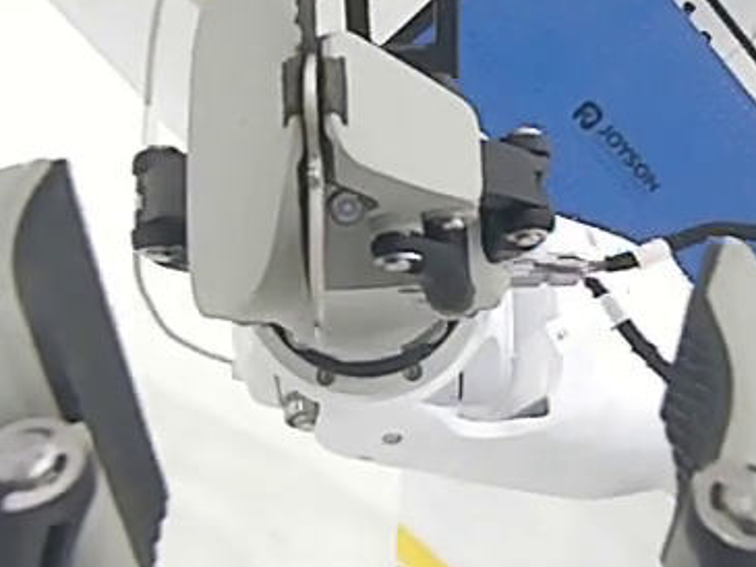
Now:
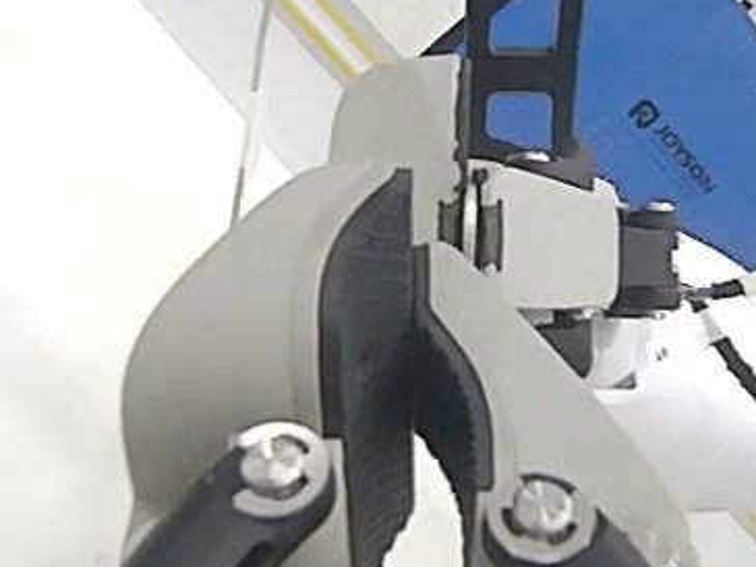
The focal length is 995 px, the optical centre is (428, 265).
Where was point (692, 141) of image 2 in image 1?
[637, 141]
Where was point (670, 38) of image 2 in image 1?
[608, 40]
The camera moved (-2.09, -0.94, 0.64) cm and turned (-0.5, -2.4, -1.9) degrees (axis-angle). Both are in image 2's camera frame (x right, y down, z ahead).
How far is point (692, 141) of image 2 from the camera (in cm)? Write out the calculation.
In image 1: (637, 141)
Lens distortion: small
With the camera's turn undone = (637, 141) rotated by (0.5, 2.4, 1.9) degrees = (685, 139)
Shift in x = 685 − 692 = -7 px, too small to triangulate
Depth by eye ≈ 342.6 cm
